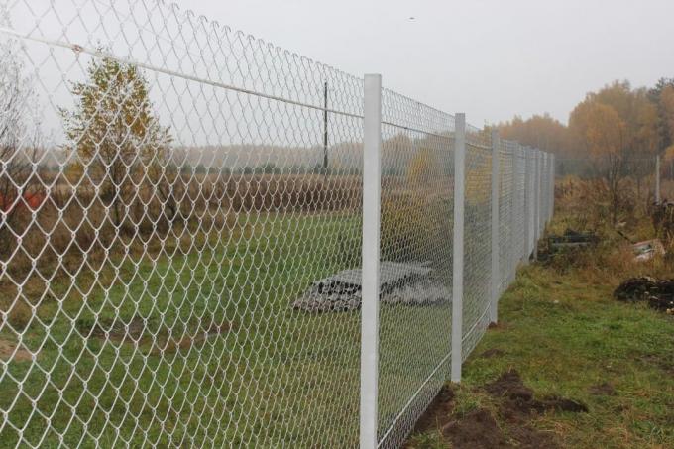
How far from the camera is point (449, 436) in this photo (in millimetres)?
3836

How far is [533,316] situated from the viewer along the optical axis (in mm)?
7215

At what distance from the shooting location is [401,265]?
12.0 feet

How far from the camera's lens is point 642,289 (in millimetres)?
7941

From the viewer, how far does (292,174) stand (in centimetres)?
235

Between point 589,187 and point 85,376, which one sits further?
point 589,187

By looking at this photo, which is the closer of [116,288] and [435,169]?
[435,169]

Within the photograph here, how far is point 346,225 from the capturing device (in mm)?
2939

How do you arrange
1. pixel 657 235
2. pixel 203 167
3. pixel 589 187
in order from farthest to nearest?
pixel 589 187
pixel 657 235
pixel 203 167

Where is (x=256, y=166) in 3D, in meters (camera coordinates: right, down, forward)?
(-0.27, -0.19, 2.04)

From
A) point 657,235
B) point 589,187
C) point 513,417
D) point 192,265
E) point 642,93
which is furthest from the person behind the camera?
point 642,93

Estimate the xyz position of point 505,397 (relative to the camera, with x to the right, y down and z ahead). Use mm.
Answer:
(1229, 1269, 4527)

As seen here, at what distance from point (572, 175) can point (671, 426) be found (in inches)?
921

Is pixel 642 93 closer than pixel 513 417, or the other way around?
pixel 513 417

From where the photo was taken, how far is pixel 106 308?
672cm

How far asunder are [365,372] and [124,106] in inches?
67.3

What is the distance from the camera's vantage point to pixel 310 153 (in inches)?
96.0

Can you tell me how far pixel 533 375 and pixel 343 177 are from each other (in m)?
3.28

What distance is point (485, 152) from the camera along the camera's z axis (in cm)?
608

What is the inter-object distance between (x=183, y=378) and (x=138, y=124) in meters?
3.84

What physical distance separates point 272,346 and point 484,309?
219 cm

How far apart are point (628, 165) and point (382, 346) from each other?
18.6 m

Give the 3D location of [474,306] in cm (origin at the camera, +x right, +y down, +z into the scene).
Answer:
(127, 76, 573)
